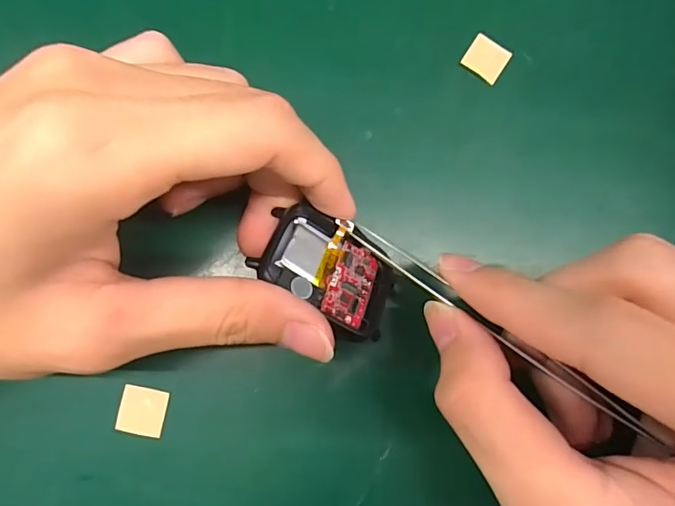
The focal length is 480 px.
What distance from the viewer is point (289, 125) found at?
12.7 cm

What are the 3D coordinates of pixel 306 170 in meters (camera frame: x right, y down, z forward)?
(-0.009, -0.023, 0.137)

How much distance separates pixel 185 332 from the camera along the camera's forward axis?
0.419 feet

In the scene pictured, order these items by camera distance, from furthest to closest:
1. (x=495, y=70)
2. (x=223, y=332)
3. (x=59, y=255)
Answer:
(x=495, y=70) → (x=223, y=332) → (x=59, y=255)

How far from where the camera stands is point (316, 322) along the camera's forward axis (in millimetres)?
136

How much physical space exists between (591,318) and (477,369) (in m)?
0.032

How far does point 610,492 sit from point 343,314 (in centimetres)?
8.3

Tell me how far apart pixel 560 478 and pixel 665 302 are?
0.049 meters

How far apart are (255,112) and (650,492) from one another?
132mm

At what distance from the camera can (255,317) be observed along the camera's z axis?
0.434 feet

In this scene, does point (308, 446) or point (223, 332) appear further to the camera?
point (308, 446)

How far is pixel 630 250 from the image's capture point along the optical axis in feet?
0.399

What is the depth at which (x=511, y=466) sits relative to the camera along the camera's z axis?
0.119 meters

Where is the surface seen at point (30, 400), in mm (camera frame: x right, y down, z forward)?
(-103, 49, 158)

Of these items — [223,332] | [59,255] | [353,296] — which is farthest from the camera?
[353,296]

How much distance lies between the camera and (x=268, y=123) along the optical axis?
4.86 inches

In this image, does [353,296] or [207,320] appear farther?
[353,296]

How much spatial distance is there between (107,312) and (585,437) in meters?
0.140

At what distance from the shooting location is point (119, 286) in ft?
0.404

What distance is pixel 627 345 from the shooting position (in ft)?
0.352

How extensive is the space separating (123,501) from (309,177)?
12.6 cm

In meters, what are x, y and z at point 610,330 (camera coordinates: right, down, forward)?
(0.063, 0.018, 0.110)
